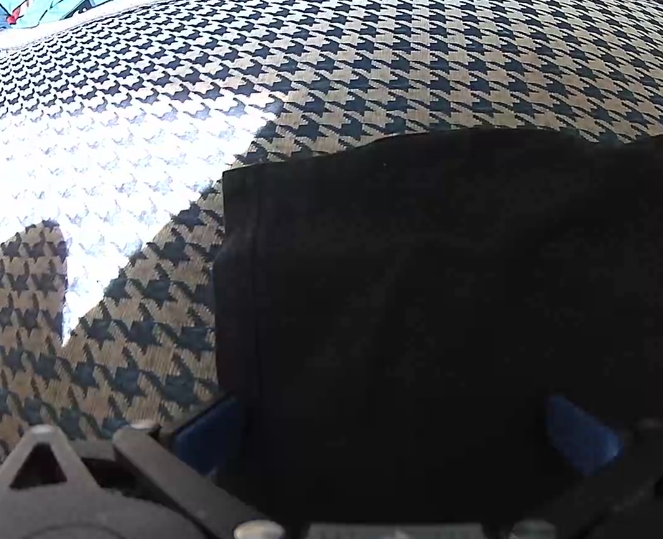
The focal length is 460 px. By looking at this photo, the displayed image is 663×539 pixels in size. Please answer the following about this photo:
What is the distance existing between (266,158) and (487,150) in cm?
11.5

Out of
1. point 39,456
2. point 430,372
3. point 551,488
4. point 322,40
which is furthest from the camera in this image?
point 322,40

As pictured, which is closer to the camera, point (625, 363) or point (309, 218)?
point (625, 363)

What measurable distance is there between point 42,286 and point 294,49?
8.76 inches

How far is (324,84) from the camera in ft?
0.90

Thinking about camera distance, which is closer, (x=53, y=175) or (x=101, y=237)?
(x=101, y=237)

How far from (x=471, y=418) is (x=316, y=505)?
0.174 ft

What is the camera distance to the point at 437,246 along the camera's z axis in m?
0.17

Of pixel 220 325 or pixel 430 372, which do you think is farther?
pixel 220 325

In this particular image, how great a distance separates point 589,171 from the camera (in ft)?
0.58

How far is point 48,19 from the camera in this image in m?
0.43

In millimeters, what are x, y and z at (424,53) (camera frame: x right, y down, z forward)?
(58, -144, 280)

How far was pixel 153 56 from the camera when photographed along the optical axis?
335mm

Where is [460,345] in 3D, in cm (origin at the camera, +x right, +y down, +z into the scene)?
(4.2, 2.5, 14.5)

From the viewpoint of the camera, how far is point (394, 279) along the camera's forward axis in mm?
161

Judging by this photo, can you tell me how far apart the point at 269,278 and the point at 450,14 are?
0.26 m

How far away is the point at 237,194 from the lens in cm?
19.9

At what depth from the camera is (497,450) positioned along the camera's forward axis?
122 millimetres

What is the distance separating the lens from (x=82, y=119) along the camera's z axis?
0.30 meters

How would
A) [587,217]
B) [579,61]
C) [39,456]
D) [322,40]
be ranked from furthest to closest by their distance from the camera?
[322,40] > [579,61] > [587,217] > [39,456]

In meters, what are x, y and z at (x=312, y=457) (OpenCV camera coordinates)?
(-0.007, 0.055, 0.129)

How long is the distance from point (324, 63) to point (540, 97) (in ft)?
0.46

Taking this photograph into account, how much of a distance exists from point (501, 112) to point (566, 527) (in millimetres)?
231
